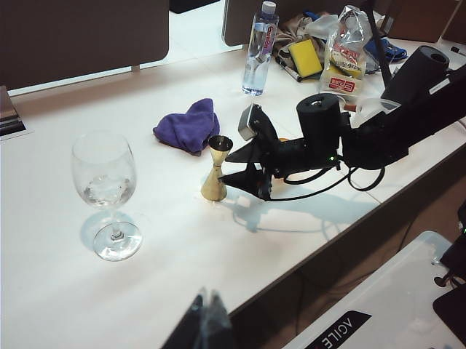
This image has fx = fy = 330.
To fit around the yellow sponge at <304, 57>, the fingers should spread 2.9 inches.
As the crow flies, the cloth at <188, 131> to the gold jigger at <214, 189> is 6.7 inches.
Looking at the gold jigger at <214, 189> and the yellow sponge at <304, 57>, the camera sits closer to the gold jigger.
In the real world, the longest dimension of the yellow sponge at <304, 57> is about 4.2 inches.
